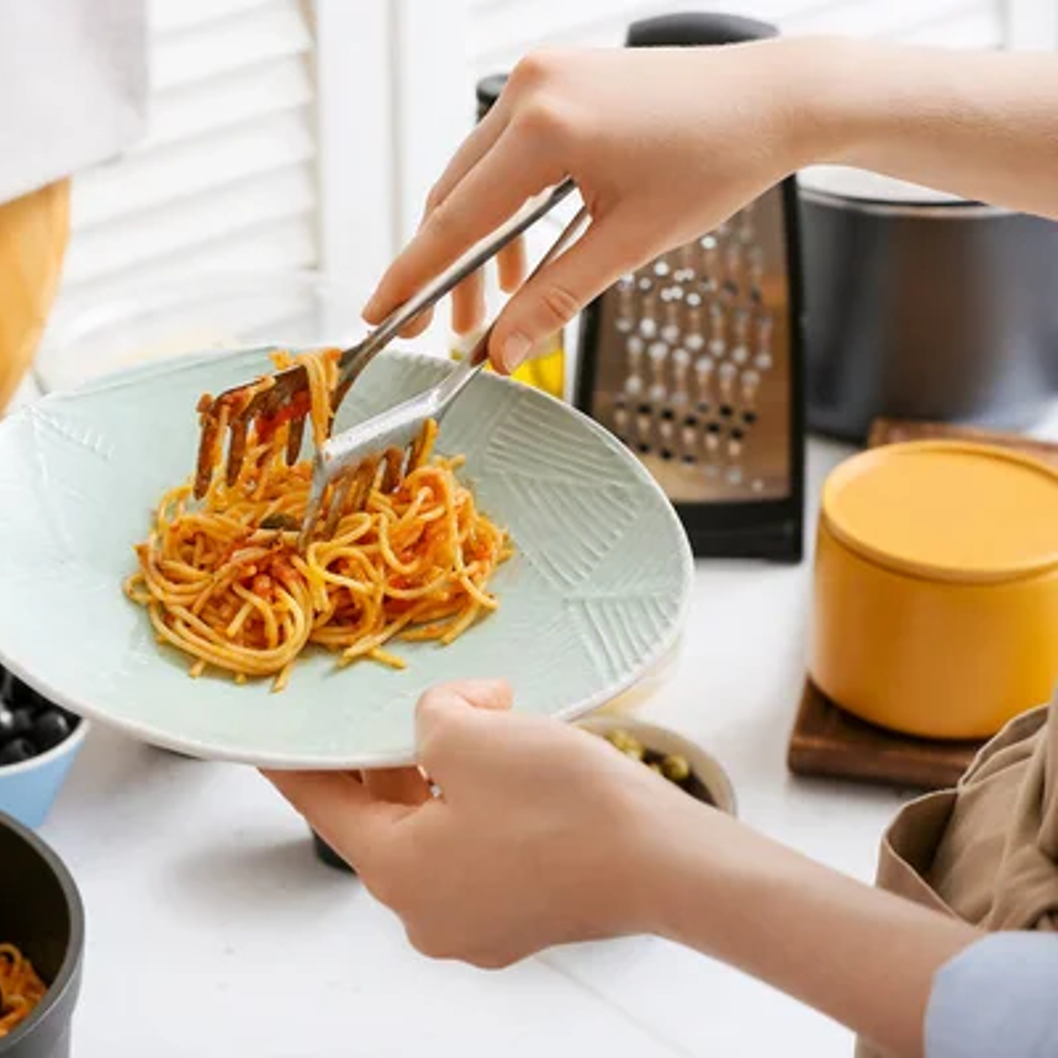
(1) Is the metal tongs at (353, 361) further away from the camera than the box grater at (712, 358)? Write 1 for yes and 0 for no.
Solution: 0
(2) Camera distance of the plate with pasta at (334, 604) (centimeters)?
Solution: That's 105.2 cm.
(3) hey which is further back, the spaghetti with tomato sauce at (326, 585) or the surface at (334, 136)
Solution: My answer is the surface at (334, 136).
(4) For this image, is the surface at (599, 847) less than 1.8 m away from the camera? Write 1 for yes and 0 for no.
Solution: 1
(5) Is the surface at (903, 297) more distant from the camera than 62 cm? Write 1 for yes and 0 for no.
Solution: 1
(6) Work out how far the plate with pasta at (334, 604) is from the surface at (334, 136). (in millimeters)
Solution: Approximately 628 mm.
